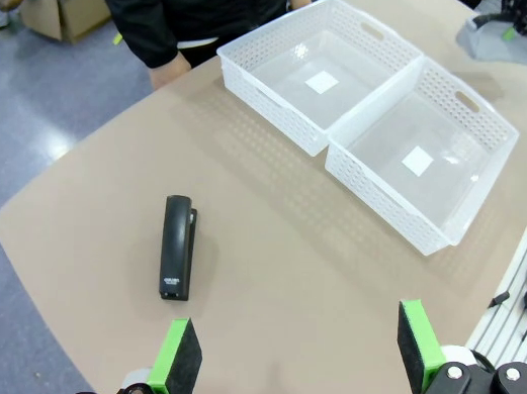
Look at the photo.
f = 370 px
How do the pouch and the stapler compare, which is closer to the camera? the stapler
Looking at this picture, how long is the stapler (centimeters)? 12 centimeters
